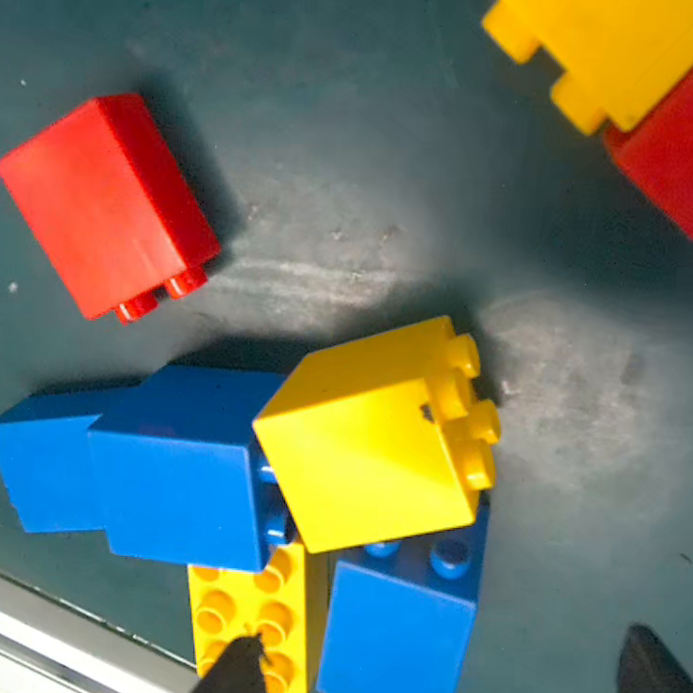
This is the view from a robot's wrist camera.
[request] If the box drawn around the tilted yellow brick at <370, 436> is expanded until it covers the red brick at <108, 206> too, which vertical edge of the box stays where it was, the right or left one?
[reply] Right
[request] If the image were flipped left-to-right, on which side of the red brick at <108, 206> would the tilted yellow brick at <370, 436> be, left or right?
[reply] Left
